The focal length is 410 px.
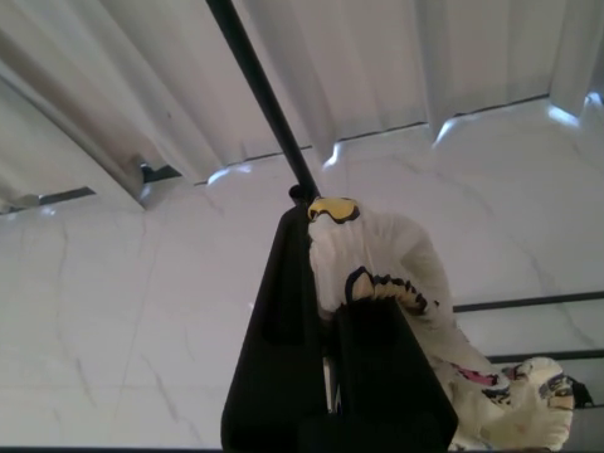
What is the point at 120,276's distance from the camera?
1.595 metres

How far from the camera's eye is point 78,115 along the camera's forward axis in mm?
1451

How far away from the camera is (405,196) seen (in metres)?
1.381

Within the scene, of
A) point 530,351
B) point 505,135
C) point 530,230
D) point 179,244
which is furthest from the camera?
point 179,244

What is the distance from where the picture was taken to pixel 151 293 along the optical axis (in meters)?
1.503

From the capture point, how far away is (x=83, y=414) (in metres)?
1.322

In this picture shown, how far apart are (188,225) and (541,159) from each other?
1.257 meters

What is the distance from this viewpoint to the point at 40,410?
137.8 centimetres

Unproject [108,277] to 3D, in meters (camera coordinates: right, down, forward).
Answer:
(-0.784, 0.208, 1.610)

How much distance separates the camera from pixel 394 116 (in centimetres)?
147.9

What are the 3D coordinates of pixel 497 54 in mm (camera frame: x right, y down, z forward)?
(589, -519, 1260)

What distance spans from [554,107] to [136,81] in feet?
4.458

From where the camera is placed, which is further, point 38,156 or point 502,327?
point 38,156

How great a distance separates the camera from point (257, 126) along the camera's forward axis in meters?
1.532

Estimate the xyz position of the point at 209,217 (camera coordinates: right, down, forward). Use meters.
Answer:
(-0.368, -0.036, 1.610)

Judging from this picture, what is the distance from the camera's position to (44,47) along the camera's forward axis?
121.6cm

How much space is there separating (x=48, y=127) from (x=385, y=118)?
3.914ft

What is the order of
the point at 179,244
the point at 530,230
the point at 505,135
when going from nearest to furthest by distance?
1. the point at 530,230
2. the point at 505,135
3. the point at 179,244

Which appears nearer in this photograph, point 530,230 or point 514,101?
point 530,230

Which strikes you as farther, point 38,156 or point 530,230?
point 38,156

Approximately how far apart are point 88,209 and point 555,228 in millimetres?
1840

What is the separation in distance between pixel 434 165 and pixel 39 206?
1.865 meters

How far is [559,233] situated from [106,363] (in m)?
1.505
